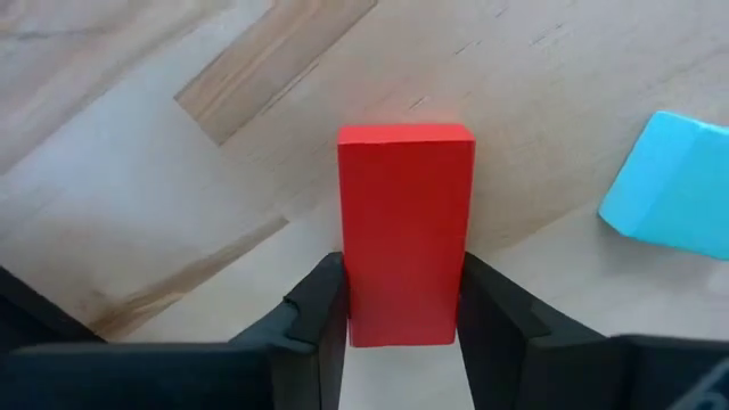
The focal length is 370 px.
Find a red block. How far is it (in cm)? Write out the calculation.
Position in the image: (404, 229)
Endpoints: (343, 236), (466, 233)
Size in the image = sqrt((466 - 343)^2 + (236 - 233)^2) = 123 px
Actual size ≈ 2.9 cm
Distance from the camera = focal length * actual size / size in the image = 370 * 2.9 / 123 = 8.7 cm
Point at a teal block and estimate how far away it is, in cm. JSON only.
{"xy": [672, 183], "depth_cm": 8.6}
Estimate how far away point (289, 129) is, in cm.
9.3
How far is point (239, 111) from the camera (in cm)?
9.1
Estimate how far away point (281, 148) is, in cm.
9.5
